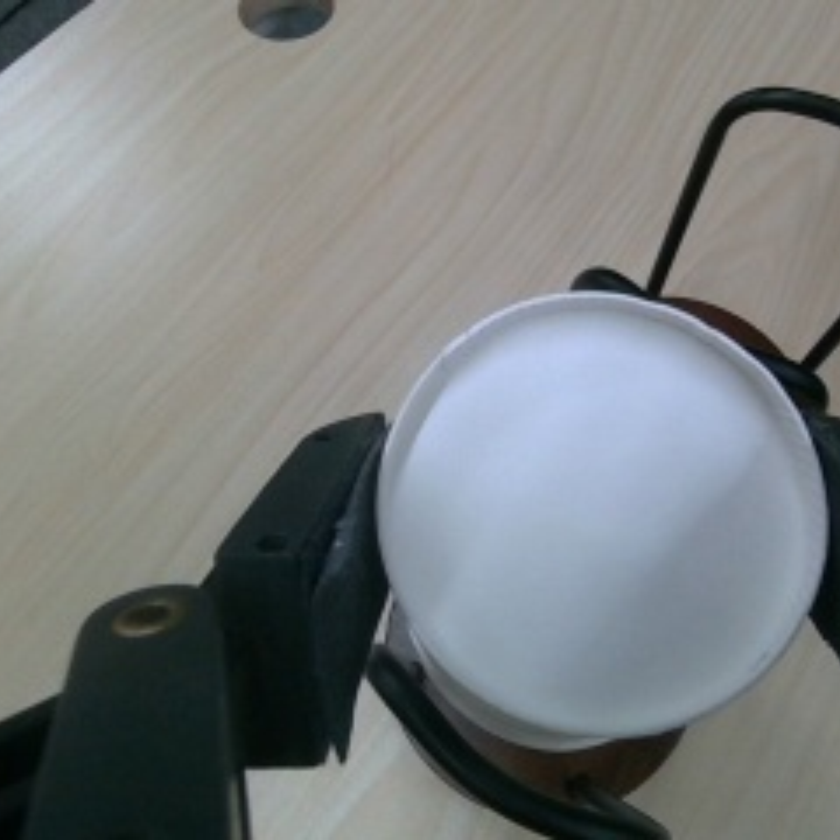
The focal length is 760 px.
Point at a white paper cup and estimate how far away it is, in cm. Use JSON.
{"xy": [603, 505], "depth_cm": 8.6}
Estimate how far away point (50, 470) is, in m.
0.285
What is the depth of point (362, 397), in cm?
30.4
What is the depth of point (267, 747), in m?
0.072
